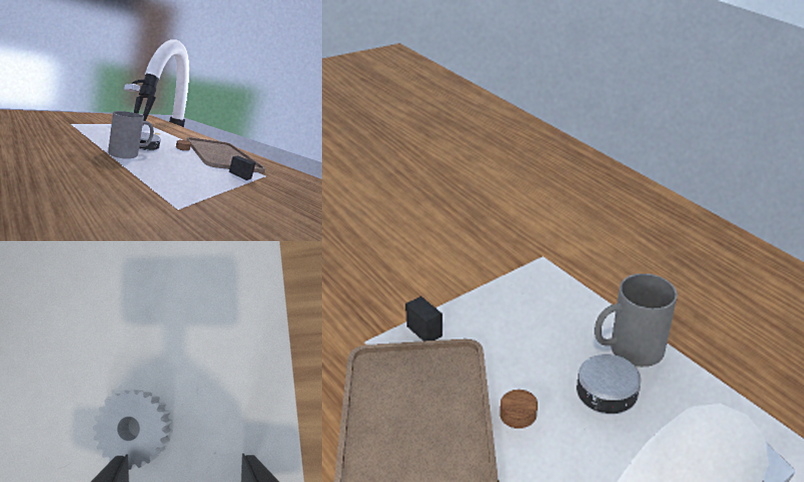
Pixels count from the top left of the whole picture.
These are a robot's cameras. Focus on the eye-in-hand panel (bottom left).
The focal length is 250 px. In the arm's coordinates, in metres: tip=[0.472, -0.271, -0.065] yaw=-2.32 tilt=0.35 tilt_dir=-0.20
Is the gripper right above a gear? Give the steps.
Gear: pixel (120, 434)
Where the gripper would land: (189, 462)
Gap right in the image: about -0.038 m
Gap up in the image: about 0.017 m
Image right, in the arm's axes = (cos(yaw), sin(yaw)) = (cos(-2.32), sin(-2.32)) = (-0.681, -0.732)
Image up, in the arm's axes = (-sin(yaw), cos(yaw)) = (0.732, -0.681)
Move = gap right * image right + gap up * image up = -0.038 * (-0.681, -0.732) + 0.017 * (0.732, -0.681) = (0.038, 0.016) m
Goal = tip + move = (0.472, -0.271) + (0.038, 0.016) = (0.510, -0.255) m
Length of the move = sqrt(0.038^2 + 0.016^2) = 0.041 m
Lined up (within 0.02 m)? 0.041 >= 0.02, so no
